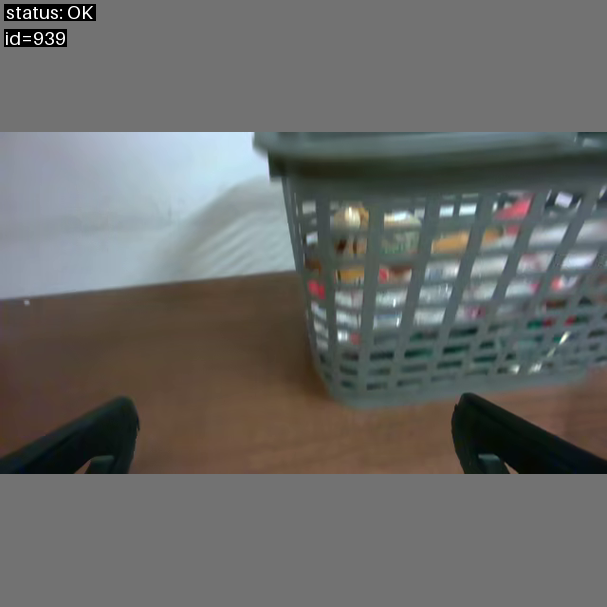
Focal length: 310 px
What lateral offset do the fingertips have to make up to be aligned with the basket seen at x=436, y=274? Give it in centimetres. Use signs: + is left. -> -9.8
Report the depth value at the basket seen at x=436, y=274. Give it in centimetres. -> 22.6
